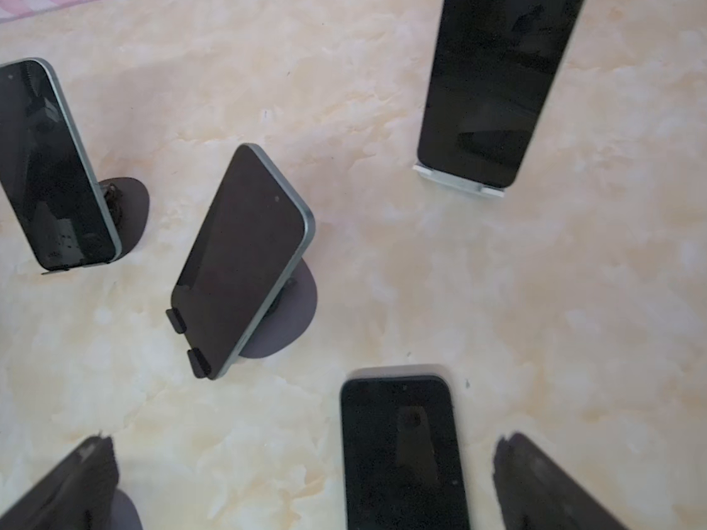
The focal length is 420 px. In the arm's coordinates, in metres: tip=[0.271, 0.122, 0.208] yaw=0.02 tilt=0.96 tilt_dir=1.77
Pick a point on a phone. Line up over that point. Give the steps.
Phone: pixel (407, 480)
Where the gripper would land: (372, 453)
Gap right in the image ≈ 0.019 m
Gap up in the image ≈ -0.013 m
Image right, in the arm's axes = (cos(yaw), sin(yaw)) = (cos(0.02), sin(0.02)) = (1.000, 0.020)
Image up, in the arm's axes = (-sin(yaw), cos(yaw)) = (-0.020, 1.000)
Move = gap right × image right + gap up × image up = 0.019 × (1.000, 0.020) + (-0.013) × (-0.020, 1.000) = (0.019, -0.013) m
Target = tip + move = (0.271, 0.122) + (0.019, -0.013) = (0.290, 0.109) m
Distance to move = √(0.019² + (-0.013)²) = 0.023 m
Lined up already (within 0.02 m)? 0.023 ≥ 0.02, so no
